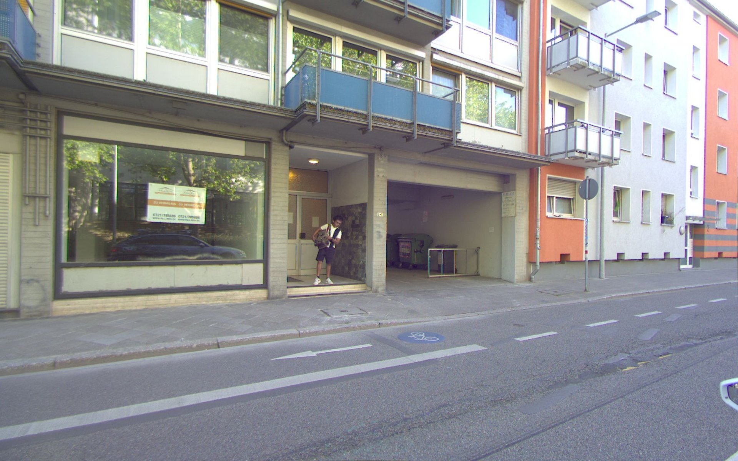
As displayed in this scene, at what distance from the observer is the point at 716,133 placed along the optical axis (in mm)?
19658

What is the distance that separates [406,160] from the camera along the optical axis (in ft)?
34.7

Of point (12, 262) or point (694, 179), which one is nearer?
point (12, 262)

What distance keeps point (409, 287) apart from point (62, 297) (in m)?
7.23

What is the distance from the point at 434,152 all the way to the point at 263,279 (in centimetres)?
557

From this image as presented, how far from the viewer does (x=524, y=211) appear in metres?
12.3

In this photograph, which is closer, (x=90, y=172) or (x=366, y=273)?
(x=366, y=273)

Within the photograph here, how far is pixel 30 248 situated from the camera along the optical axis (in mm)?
6170

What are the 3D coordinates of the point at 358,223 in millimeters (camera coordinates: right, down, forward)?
(-353, -260, 9901)

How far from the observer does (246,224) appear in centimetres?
944

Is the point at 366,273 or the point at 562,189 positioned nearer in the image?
the point at 366,273

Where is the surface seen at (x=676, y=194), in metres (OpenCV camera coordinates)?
(14.02, -1.70, 17.41)

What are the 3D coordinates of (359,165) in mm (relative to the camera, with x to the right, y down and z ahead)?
(-309, -1704, 9893)

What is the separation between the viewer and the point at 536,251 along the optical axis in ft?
40.6

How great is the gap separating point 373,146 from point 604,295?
7.23 metres

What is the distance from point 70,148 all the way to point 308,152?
15.9ft

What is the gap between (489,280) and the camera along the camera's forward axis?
1169 centimetres

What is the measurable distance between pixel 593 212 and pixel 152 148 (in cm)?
1420

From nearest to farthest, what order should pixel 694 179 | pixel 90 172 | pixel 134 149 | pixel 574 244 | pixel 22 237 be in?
pixel 22 237 < pixel 134 149 < pixel 90 172 < pixel 574 244 < pixel 694 179

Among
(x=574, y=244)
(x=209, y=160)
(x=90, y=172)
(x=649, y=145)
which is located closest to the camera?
(x=209, y=160)

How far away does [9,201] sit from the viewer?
20.0 ft

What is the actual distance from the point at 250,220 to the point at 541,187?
30.3 feet

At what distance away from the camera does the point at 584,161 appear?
43.0ft
